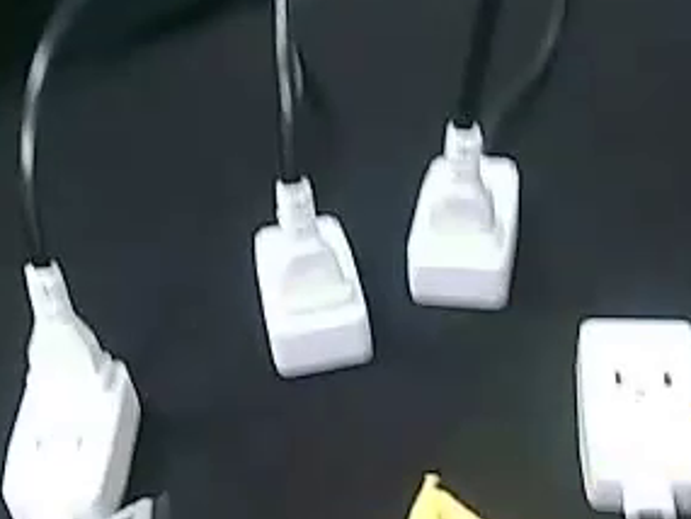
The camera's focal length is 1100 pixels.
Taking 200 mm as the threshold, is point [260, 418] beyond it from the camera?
Yes
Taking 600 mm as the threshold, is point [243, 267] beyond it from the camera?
No
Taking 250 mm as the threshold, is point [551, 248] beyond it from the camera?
Yes
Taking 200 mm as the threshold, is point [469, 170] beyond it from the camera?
Yes
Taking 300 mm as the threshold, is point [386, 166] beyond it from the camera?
Yes
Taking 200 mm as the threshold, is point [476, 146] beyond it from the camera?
Yes
